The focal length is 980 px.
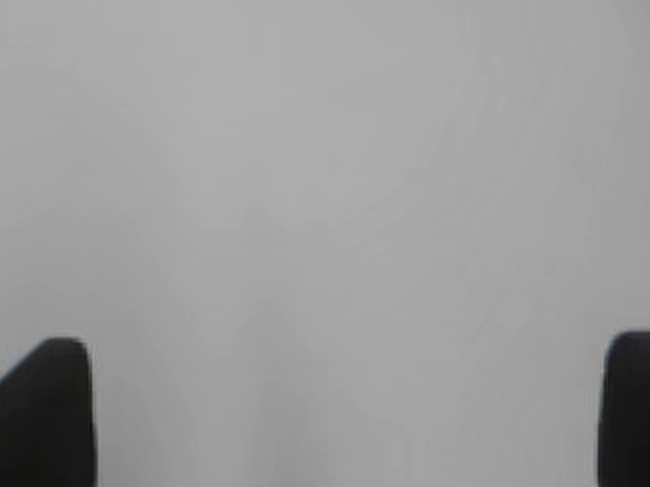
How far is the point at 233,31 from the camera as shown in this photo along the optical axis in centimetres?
44.0

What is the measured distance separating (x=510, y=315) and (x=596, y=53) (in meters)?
0.14

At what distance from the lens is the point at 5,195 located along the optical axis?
15.15 inches

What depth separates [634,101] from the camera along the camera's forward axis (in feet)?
1.36

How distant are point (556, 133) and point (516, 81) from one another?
1.29 inches

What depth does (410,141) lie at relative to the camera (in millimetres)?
402

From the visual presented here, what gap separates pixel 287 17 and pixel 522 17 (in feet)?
0.36

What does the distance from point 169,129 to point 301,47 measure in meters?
0.07

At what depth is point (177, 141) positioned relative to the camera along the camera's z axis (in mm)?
401

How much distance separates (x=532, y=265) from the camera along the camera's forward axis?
36.6cm

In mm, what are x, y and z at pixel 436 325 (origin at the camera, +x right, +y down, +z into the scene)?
(39, 28, 352)

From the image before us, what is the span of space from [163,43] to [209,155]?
0.233 feet

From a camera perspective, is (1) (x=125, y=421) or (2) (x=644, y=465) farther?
(1) (x=125, y=421)

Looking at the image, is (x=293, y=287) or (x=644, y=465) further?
(x=293, y=287)

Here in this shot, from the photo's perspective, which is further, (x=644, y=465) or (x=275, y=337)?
(x=275, y=337)

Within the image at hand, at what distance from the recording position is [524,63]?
16.88 inches

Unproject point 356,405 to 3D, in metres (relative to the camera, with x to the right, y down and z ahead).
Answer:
(0.010, 0.053, 0.334)

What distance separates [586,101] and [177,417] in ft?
0.70

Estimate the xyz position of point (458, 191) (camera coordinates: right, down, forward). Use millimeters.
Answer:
(52, -20, 387)

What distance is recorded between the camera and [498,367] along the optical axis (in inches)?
13.48

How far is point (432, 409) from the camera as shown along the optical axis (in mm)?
334
